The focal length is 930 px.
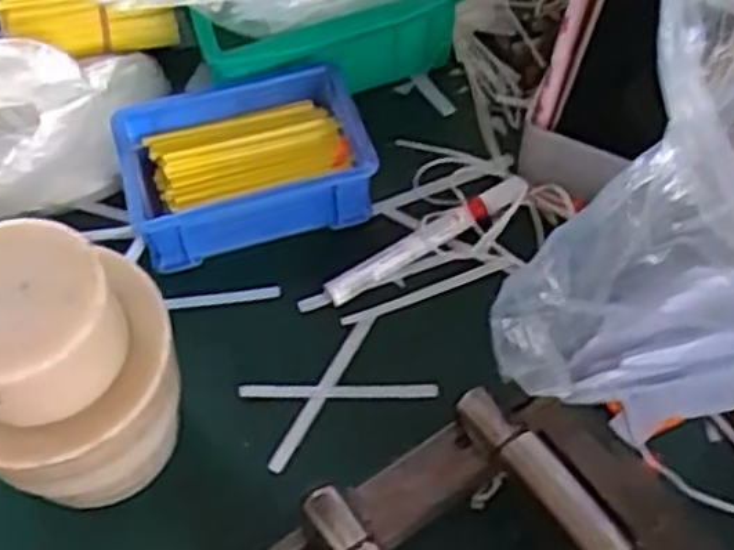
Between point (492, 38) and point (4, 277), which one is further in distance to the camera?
point (492, 38)

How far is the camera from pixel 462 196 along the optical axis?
58.6cm

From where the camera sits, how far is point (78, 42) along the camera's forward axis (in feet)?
1.994

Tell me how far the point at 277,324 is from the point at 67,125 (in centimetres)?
17.0

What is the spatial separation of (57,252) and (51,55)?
22.5 centimetres

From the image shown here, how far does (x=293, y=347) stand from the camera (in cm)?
53.8

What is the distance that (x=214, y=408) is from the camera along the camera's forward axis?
0.515 meters

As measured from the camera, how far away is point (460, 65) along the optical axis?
0.641 meters

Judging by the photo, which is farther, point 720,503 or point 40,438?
point 720,503

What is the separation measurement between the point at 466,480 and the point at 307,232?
194mm

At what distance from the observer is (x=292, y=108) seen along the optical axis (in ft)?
1.919

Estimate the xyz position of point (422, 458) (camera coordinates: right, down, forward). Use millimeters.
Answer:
(28, 93, 471)

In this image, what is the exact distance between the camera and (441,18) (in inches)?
23.38

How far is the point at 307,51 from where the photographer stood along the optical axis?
57.3 cm

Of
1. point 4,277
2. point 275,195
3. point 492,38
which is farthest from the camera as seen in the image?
point 492,38

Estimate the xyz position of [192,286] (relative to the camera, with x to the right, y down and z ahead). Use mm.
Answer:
(-107, 7, 566)

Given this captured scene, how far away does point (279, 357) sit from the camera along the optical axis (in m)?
0.533

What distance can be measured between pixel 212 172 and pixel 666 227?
0.298 meters

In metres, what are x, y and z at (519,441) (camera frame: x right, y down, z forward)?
(0.074, 0.081, 0.455)

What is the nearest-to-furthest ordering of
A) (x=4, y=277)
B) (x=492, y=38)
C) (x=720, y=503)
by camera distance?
(x=4, y=277) < (x=720, y=503) < (x=492, y=38)

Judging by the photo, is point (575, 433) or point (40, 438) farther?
point (575, 433)

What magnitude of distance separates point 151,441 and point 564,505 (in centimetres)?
20.1

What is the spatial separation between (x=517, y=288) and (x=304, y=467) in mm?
150
